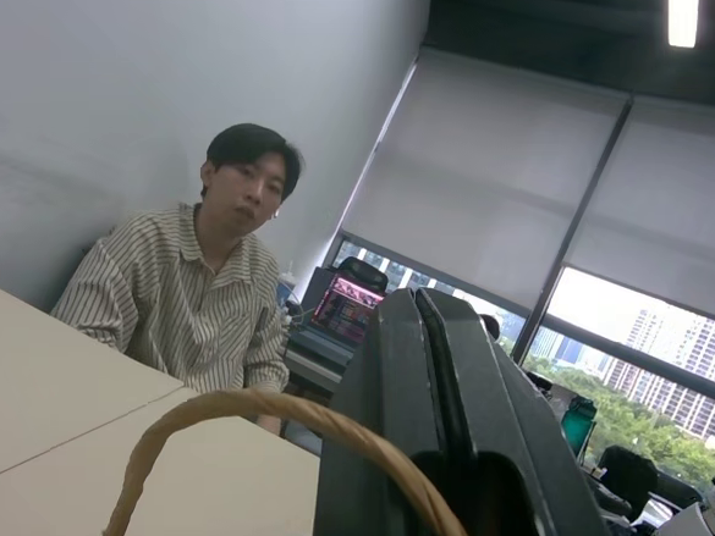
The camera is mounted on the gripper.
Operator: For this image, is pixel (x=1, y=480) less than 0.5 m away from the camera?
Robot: Yep.
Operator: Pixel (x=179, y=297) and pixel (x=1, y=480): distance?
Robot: 0.594 m.
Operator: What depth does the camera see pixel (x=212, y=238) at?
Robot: 0.988 m.
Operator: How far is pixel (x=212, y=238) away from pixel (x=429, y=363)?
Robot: 0.970 m.
